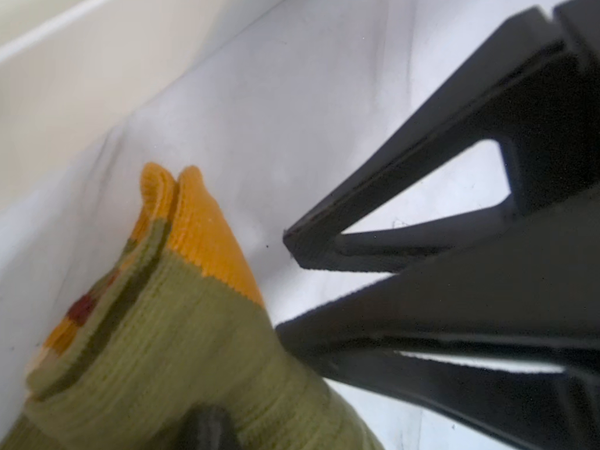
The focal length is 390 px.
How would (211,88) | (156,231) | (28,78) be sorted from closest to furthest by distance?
(28,78) < (156,231) < (211,88)

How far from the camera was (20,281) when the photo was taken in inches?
3.82

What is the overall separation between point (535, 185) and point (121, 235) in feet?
0.37

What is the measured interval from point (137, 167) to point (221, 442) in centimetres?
8.4

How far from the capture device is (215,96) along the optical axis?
14.8cm

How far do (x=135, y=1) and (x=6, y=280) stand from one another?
80 millimetres

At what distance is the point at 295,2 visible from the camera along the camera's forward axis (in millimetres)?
184

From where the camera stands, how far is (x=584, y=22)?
87 mm

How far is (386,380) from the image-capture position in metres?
0.10

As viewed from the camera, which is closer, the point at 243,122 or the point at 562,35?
the point at 562,35

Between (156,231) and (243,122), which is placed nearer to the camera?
(156,231)

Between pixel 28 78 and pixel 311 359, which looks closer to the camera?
pixel 28 78

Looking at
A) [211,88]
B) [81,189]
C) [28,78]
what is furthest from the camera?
[211,88]

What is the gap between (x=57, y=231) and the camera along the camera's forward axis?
105 millimetres

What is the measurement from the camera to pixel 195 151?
13.8 cm

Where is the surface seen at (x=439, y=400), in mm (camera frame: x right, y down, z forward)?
(30, 37, 99)

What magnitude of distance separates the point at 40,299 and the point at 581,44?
136 millimetres

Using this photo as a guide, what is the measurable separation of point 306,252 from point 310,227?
1.2 cm

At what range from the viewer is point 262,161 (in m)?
0.15

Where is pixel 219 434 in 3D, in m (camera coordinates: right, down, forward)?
(-0.017, 0.041, 0.082)

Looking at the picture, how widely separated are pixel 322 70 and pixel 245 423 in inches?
5.75

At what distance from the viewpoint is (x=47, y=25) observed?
0.168 ft

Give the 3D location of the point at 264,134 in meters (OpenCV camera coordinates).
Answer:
(-0.015, -0.034, 0.158)
